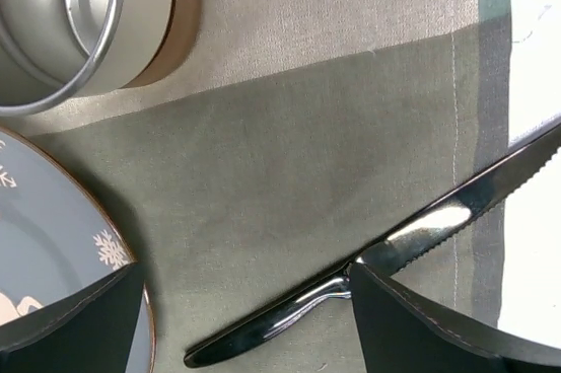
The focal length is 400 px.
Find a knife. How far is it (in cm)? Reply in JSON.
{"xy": [456, 209], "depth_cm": 16.8}
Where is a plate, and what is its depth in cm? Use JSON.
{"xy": [16, 238], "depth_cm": 21.6}
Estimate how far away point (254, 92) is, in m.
0.17
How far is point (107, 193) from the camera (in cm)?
19.5
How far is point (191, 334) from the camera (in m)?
0.22
